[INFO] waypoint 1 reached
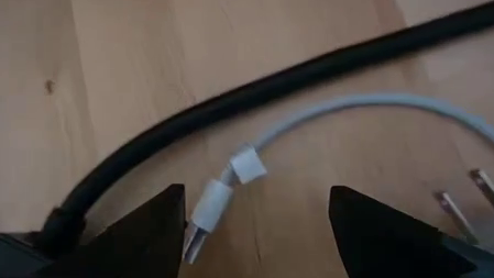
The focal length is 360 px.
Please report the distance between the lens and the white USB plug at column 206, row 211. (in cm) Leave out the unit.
12.7
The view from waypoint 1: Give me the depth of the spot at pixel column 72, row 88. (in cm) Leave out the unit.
15.0
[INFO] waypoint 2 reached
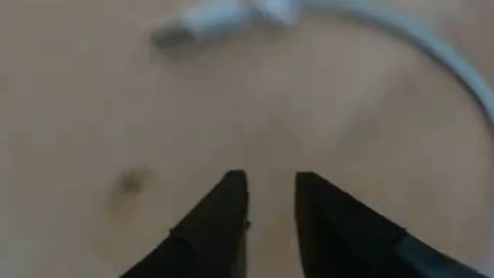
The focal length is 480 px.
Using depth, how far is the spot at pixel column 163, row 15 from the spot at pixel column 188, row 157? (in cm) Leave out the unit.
4.9
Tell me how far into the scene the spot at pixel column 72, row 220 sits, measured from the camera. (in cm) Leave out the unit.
15.7
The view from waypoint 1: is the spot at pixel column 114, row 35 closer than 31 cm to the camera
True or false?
True.
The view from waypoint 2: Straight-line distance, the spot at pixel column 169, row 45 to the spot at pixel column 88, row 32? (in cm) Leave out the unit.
2.8
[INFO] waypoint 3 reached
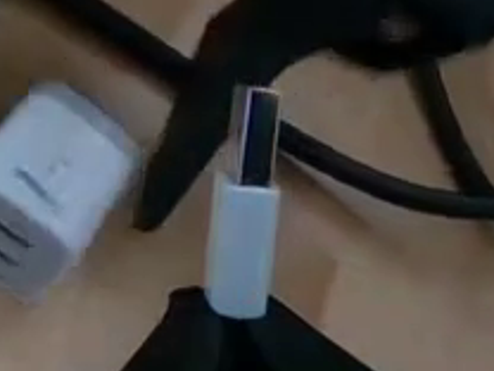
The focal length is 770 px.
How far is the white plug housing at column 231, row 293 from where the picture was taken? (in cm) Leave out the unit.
9.8
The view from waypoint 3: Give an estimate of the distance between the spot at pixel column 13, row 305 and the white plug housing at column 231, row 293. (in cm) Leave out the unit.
11.9
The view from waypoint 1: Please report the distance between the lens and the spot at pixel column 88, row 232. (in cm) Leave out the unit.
13.7
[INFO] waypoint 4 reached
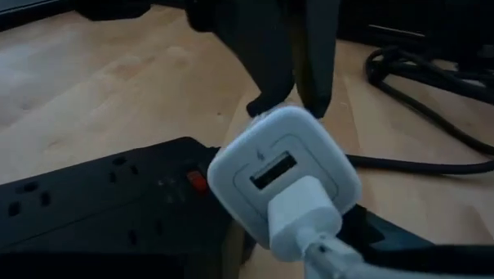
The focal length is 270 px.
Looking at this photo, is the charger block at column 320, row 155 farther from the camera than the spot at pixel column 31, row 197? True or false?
False.
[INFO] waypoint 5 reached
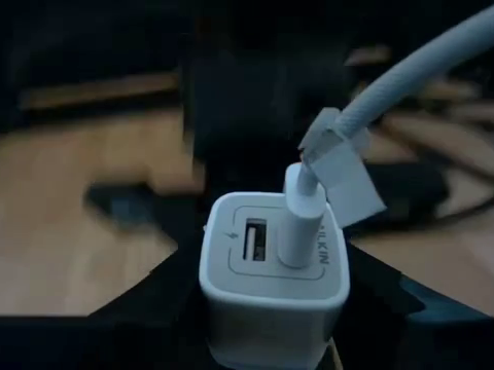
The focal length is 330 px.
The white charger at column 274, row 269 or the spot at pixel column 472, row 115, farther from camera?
spot at pixel column 472, row 115
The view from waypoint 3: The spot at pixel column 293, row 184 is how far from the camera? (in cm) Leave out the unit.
28.8
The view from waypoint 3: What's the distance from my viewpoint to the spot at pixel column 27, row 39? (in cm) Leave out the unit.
25.4
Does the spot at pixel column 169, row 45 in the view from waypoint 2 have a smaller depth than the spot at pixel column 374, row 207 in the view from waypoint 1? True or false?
False.
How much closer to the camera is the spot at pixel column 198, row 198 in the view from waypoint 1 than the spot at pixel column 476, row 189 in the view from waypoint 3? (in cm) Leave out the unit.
19.6
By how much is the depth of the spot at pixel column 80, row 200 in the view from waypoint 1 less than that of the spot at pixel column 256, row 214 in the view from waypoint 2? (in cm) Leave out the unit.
3.8
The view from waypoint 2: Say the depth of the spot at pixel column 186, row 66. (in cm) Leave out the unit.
15.8
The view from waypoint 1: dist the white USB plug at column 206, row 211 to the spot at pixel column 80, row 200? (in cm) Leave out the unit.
4.4
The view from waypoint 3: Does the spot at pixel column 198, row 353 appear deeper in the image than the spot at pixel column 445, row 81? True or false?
False.
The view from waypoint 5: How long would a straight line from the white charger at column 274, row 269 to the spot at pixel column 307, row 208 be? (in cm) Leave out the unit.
1.6
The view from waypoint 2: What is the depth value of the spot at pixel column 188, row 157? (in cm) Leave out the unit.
15.8
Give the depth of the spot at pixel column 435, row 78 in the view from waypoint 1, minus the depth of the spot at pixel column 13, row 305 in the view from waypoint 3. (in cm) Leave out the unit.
-5.5
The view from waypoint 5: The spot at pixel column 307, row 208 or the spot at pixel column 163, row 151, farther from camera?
spot at pixel column 163, row 151
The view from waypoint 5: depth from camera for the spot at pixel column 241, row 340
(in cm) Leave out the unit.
7.6
